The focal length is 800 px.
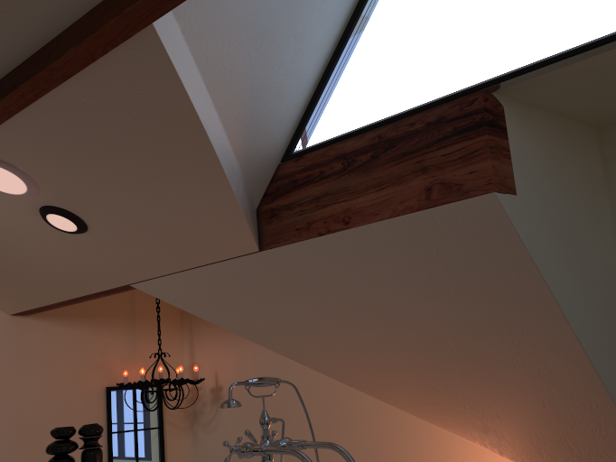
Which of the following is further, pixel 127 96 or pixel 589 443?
pixel 589 443

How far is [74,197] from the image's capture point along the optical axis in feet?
11.7

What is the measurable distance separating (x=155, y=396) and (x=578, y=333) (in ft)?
11.7

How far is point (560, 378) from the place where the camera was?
2910 mm

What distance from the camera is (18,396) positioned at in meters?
5.23

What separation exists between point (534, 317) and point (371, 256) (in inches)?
25.6

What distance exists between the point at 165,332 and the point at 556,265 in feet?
12.8

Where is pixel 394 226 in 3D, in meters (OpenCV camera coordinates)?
(0.32, -0.02, 2.93)

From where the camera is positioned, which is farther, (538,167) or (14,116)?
(14,116)

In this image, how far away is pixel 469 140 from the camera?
2.70m

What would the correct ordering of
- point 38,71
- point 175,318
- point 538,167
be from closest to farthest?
1. point 38,71
2. point 538,167
3. point 175,318

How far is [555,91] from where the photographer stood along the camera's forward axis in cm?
276

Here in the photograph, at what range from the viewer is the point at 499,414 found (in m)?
3.21

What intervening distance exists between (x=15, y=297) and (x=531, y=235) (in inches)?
135

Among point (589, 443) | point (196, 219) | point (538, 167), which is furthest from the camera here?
point (196, 219)

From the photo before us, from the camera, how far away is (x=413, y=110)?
114 inches

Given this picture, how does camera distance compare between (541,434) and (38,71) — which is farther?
(541,434)

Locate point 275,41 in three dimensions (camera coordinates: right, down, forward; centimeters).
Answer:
(-12, -71, 299)

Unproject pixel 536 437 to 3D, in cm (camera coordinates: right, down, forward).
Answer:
(91, 82, 317)

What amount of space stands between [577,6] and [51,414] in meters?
4.29

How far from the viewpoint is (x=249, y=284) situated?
363cm

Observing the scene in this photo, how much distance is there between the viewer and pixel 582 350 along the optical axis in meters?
2.78

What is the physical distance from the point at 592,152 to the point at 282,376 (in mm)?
2817
